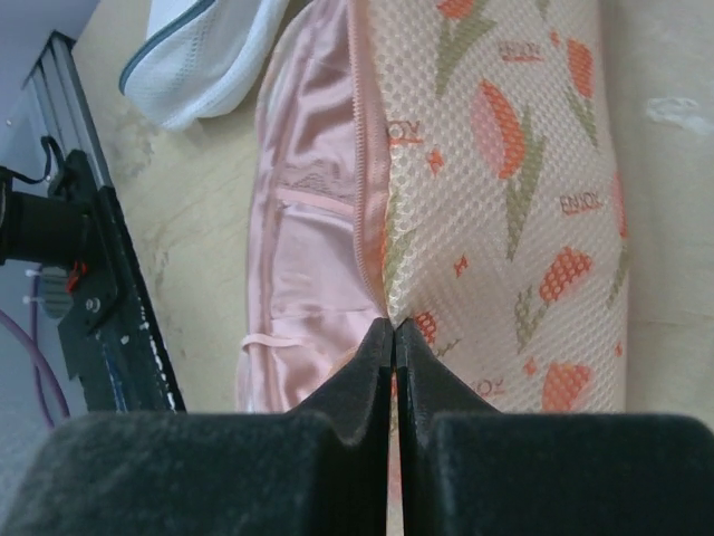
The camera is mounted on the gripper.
Can you tell me whether the bra seen at (x=309, y=247) or the printed fabric seen at (x=499, y=168) is closer to the camera?
the printed fabric
Determine the distance from the surface at (x=655, y=361) to the printed fabric seen at (x=499, y=168). Report lengths in inches.
4.7 inches
Estimate the camera's range to the surface at (x=655, y=361). Report lengths in inches.
7.7 inches
